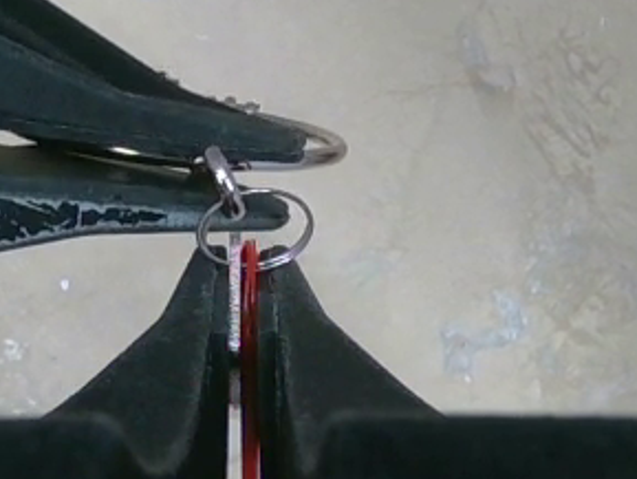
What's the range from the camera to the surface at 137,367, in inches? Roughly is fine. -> 4 in.
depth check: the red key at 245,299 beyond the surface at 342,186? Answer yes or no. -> No.
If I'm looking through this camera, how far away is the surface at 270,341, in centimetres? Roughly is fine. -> 10 cm.
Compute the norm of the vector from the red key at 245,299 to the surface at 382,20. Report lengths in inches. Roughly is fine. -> 15 in.
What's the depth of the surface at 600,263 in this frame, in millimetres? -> 534 mm.
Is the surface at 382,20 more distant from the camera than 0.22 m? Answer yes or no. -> Yes.
